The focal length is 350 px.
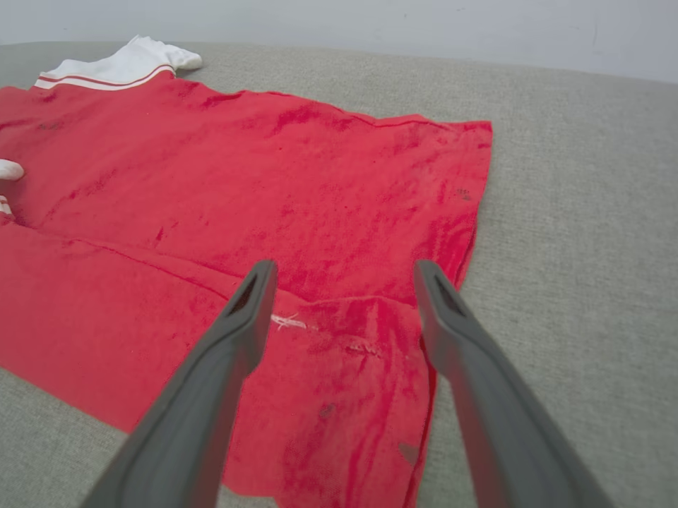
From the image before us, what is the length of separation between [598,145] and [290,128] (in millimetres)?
215

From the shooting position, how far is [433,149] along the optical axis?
22.9 cm

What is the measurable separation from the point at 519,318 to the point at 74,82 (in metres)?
0.420

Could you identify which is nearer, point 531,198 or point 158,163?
point 531,198

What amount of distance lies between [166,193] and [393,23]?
41.3cm

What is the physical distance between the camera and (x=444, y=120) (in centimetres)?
25.6

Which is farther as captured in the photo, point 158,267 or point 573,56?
point 573,56

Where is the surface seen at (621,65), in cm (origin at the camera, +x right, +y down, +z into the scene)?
(35.7, -23.8, 41.7)

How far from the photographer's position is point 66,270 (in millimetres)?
197

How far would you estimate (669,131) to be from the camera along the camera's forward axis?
0.237 m

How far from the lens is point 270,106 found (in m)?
0.259

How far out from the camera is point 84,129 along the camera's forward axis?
287 mm

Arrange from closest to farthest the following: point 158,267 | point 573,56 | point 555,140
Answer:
point 158,267, point 555,140, point 573,56

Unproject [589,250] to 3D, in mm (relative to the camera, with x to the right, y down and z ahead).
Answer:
(137, -2, 186)

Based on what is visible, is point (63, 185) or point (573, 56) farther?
point (573, 56)

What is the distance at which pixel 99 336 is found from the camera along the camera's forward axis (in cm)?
17.8

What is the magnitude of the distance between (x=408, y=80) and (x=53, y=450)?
1.128ft

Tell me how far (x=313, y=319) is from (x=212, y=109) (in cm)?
21.0

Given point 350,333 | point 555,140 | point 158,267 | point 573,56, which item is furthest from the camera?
point 573,56

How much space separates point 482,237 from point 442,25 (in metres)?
0.395

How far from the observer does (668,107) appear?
0.257m

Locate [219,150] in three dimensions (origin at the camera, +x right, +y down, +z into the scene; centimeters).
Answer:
(-8.8, -7.6, 25.1)

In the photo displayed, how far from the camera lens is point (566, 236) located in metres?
0.191
